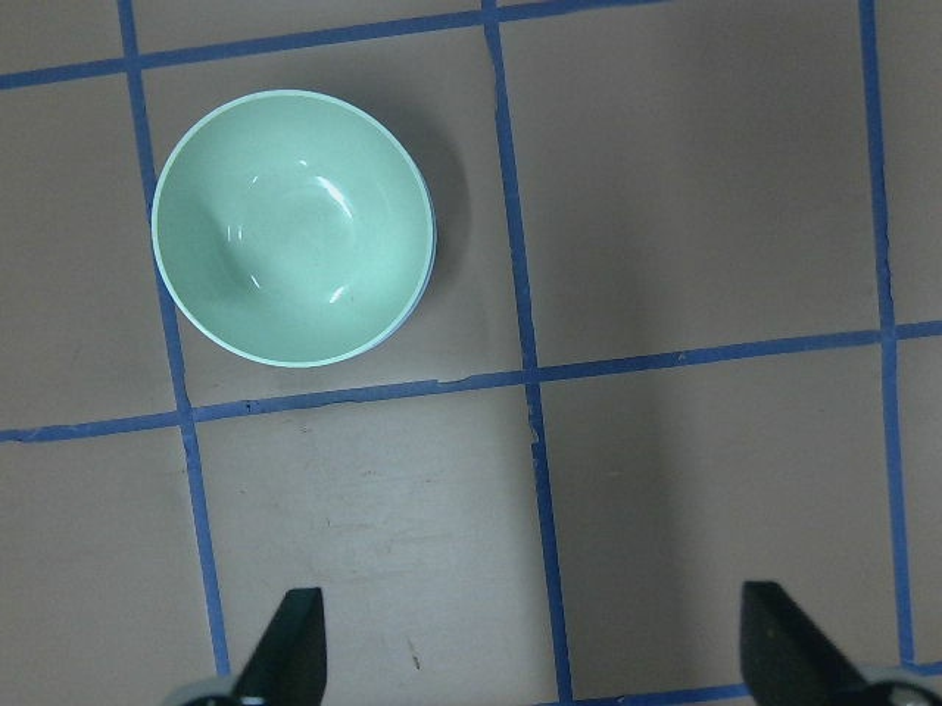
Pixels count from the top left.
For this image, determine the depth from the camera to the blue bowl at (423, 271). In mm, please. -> 387
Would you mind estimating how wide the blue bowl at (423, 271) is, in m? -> 0.156
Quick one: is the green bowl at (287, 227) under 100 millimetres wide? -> no
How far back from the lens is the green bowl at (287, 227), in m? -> 0.445
